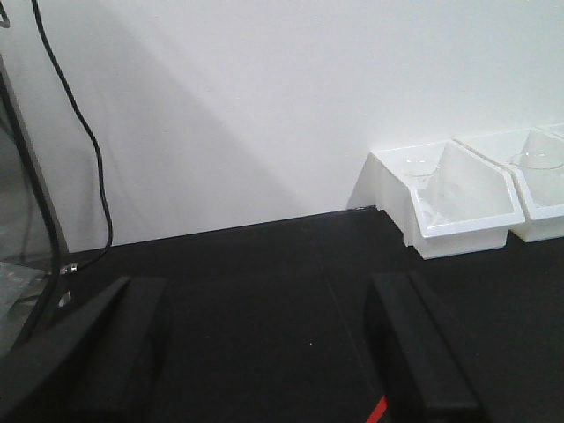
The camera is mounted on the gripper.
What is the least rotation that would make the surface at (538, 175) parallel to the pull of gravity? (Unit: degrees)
31
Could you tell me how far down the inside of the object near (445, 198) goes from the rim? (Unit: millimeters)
104
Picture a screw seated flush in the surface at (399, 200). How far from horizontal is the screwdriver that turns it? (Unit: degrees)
3
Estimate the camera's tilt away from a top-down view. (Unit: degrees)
63
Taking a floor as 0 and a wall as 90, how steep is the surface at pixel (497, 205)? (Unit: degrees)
73
